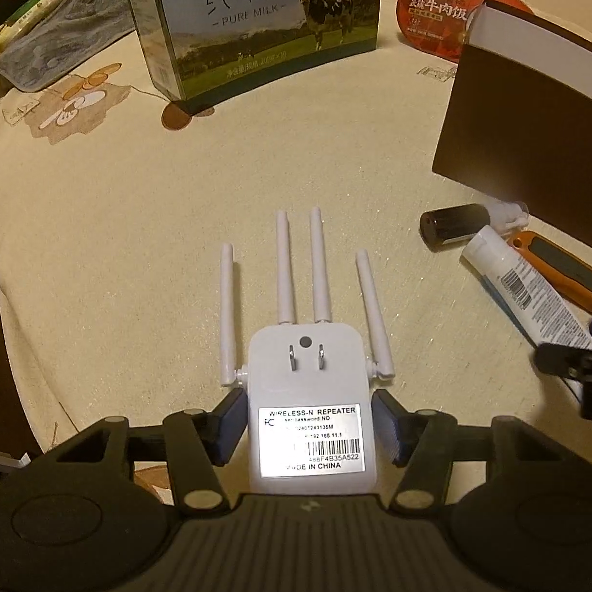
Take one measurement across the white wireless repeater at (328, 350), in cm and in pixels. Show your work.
Actual span ~ 9.8 cm
Opposite edges: (220, 353), (389, 349)
Span in the image = sqrt((389 - 220)**2 + (353 - 349)**2) = 169 px
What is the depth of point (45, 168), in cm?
31.2
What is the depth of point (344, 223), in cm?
25.1
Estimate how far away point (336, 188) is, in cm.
26.7
